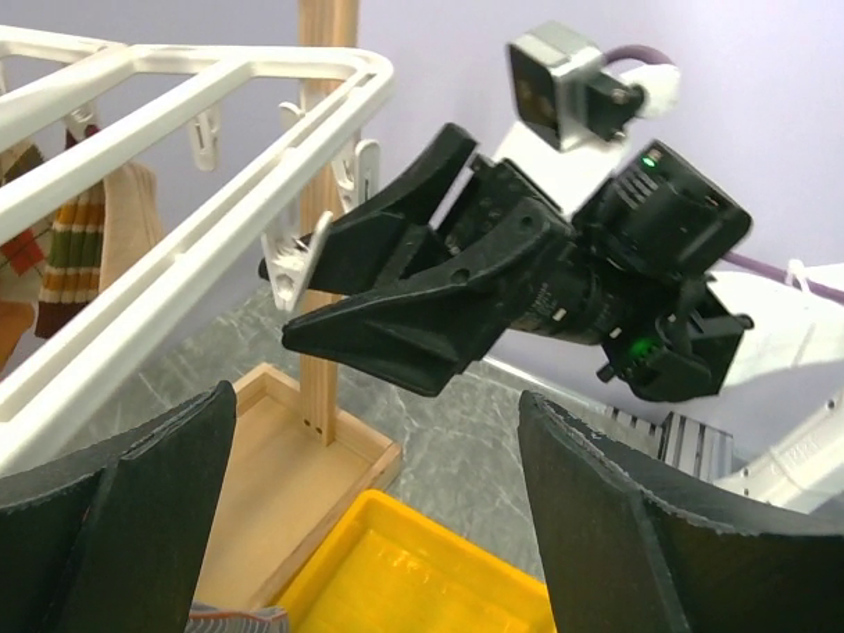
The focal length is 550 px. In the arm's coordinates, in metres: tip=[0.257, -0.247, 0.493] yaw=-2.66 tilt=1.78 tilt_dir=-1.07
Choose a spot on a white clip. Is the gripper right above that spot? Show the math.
White clip: at (207, 160)
Where the gripper would land: below the image
Error right in the image: about -0.114 m
Error up in the image: about 0.229 m
Image right, in the arm's axes = (cos(yaw), sin(yaw)) = (cos(-2.66), sin(-2.66)) = (-0.886, -0.463)
Image up, in the arm's axes = (-sin(yaw), cos(yaw)) = (0.463, -0.886)
Move = error right * image right + error up * image up = -0.114 * (-0.886, -0.463) + 0.229 * (0.463, -0.886) = (0.207, -0.150) m
Goal = tip + move = (0.257, -0.247) + (0.207, -0.150) = (0.464, -0.397) m
Length of the move = sqrt(0.207^2 + (-0.150)^2) = 0.256 m
Lined up (within 0.02 m)? 0.256 >= 0.02, so no
